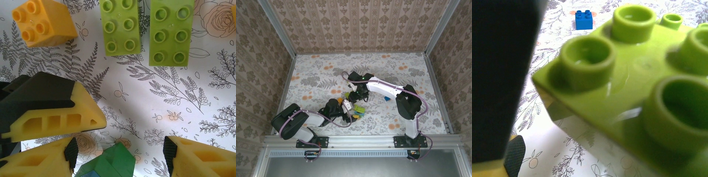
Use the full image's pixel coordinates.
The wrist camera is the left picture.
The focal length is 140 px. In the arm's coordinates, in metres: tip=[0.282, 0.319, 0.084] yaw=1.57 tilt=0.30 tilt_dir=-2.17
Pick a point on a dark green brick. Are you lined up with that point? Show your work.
Dark green brick: at (110, 164)
Going straight down, the gripper lands at: (135, 103)
Error right in the picture ≈ -0.018 m
Error up in the picture ≈ -0.050 m
Picture right, in the arm's axes = (cos(yaw), sin(yaw)) = (cos(1.57), sin(1.57)) = (0.001, 1.000)
Picture up, in the arm's axes = (-sin(yaw), cos(yaw)) = (-1.000, 0.001)
Move = error right × picture right + error up × picture up = -0.018 × (0.001, 1.000) + (-0.050) × (-1.000, 0.001) = (0.050, -0.018) m
New position = tip + move = (0.282, 0.319) + (0.050, -0.018) = (0.332, 0.301) m
Length of the move = √(0.050² + (-0.018)²) = 0.053 m
Lined up (within 0.02 m)? 0.053 ≥ 0.02, so no
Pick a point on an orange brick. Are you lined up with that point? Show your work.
Orange brick: at (44, 22)
Going straight down, the gripper lands at: (135, 103)
Error right in the picture ≈ -0.068 m
Error up in the picture ≈ 0.081 m
Picture right, in the arm's axes = (cos(yaw), sin(yaw)) = (cos(1.57), sin(1.57)) = (0.001, 1.000)
Picture up, in the arm's axes = (-sin(yaw), cos(yaw)) = (-1.000, 0.001)
Move = error right × picture right + error up × picture up = -0.068 × (0.001, 1.000) + 0.081 × (-1.000, 0.001) = (-0.081, -0.068) m
New position = tip + move = (0.282, 0.319) + (-0.081, -0.068) = (0.201, 0.251) m
Length of the move = √((-0.081)² + (-0.068)²) = 0.106 m
Lined up (within 0.02 m)? 0.106 ≥ 0.02, so no
